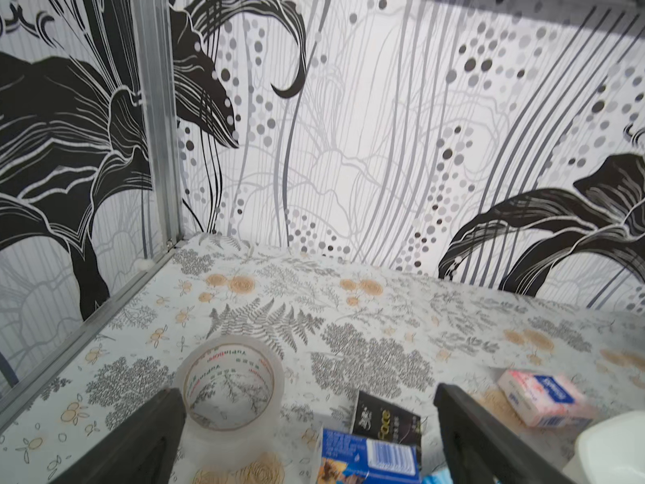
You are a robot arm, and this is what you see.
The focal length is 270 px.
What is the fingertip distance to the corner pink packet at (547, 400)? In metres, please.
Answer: 0.363
